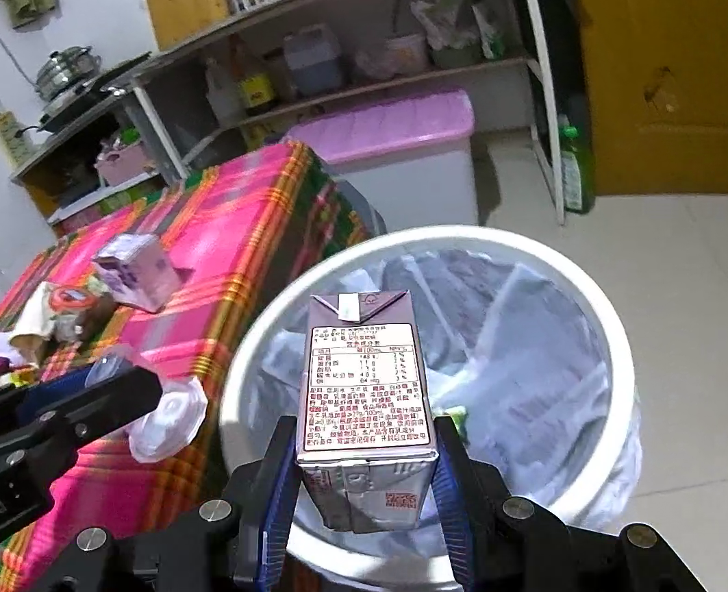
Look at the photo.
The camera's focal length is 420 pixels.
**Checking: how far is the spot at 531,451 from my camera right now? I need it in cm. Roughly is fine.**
29 centimeters

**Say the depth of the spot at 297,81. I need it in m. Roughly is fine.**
1.16 meters

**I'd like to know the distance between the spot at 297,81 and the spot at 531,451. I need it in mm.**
1216 millimeters

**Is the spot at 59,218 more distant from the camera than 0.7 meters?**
yes

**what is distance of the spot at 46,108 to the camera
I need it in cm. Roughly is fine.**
119 centimeters

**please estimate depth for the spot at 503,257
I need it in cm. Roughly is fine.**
29 centimeters

